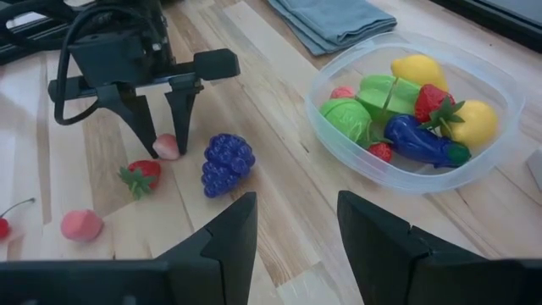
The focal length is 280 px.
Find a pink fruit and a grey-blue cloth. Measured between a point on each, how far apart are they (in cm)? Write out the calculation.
Pink fruit: pixel (164, 145), depth ~ 29.8 cm
Grey-blue cloth: pixel (332, 24), depth ~ 40.1 cm
Gap across the image ~ 27.3 cm
Depth gap = 40.1 - 29.8 = 10.3 cm
Distance = sqrt(gap across the image**2 + depth gap**2) = sqrt(27.3**2 + 10.3**2) = 29.2 cm
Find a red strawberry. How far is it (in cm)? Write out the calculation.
Position in the image: (140, 176)
Edges: (134, 162), (151, 192)
Apparent span = sqrt((151 - 134)**2 + (192 - 162)**2) = 34 px
Actual span ~ 3.6 cm
Distance from the camera = focal length * actual span / apparent span = 280 * 3.6 / 34 = 29.6 cm
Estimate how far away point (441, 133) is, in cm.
24.4
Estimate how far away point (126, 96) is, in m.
0.276
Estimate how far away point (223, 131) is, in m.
0.326
